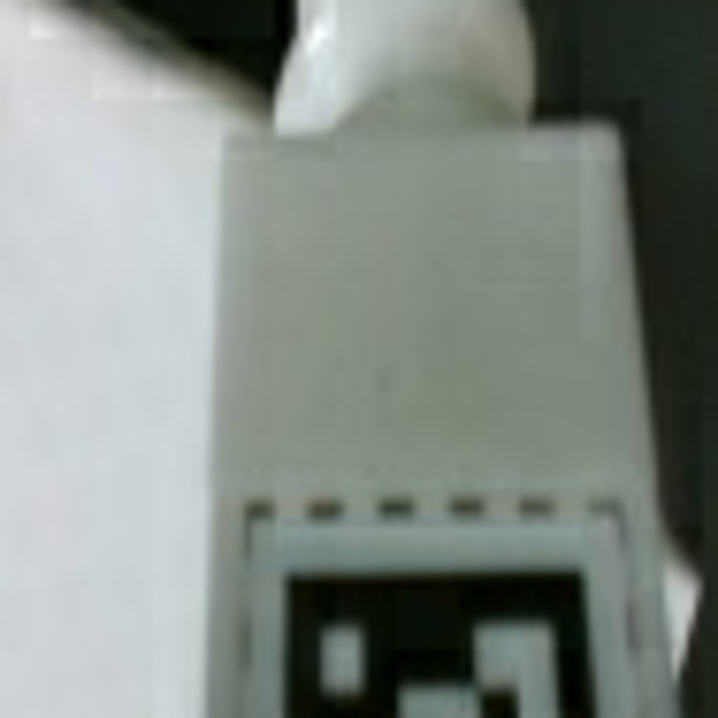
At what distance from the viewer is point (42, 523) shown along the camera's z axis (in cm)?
20.5

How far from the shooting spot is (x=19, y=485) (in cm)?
20.4

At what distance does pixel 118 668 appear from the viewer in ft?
0.684

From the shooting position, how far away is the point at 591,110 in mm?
204

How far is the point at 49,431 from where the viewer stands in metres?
0.204

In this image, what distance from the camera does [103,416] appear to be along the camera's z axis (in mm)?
204

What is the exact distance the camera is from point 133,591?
0.207 metres

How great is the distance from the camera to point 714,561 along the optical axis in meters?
0.212

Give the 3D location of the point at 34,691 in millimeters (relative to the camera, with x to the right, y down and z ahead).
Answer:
(-57, 33, 208)

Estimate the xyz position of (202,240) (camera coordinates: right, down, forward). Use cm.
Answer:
(-2.6, -1.1, 20.1)

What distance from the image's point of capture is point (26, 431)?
204 mm

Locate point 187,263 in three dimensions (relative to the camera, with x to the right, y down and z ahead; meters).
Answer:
(-0.029, -0.009, 0.201)
